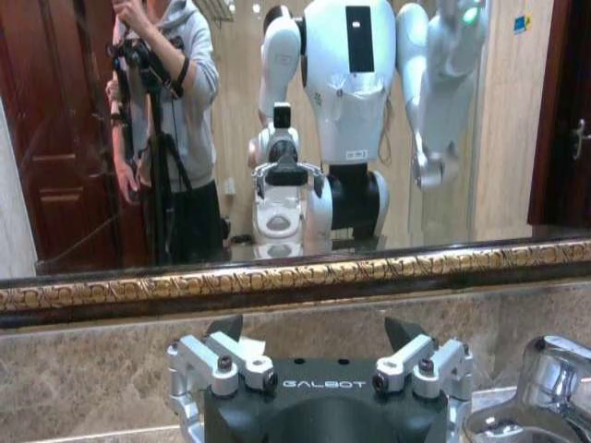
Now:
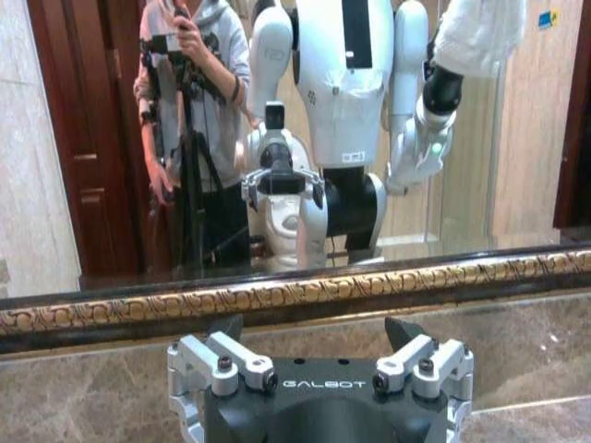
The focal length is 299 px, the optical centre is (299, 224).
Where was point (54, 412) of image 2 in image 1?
out of view
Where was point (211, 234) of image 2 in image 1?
[181, 233]
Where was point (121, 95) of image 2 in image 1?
[95, 97]
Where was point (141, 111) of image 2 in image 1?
[112, 112]
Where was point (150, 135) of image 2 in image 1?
[120, 136]
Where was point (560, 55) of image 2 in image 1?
[534, 60]
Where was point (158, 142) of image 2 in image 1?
[127, 143]
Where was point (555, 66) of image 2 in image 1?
[529, 70]
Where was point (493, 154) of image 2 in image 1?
[474, 157]
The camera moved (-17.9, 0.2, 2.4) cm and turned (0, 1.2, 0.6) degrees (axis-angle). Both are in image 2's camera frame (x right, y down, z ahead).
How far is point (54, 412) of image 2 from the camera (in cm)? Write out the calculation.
Match in image 1: out of view, so can't triangulate
Depth by eye ≈ 34.6 cm
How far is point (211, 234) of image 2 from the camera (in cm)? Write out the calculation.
Match in image 1: (181, 233)
Lens distortion: small
With the camera's turn undone = (181, 233) rotated by (0, -1.2, -0.6) degrees = (174, 234)
Shift in x = 174 − 211 = -37 px
Pixels from centre = 174 − 299 = -125 px
Depth = (focal length × move right − pixels from centre × move ahead) / shift = (299 × (-17.9) − (-125) × 2.4) / (-37) = (-5352.1 − (-300)) / (-37) = -5052.1 / (-37) = 136.5 cm
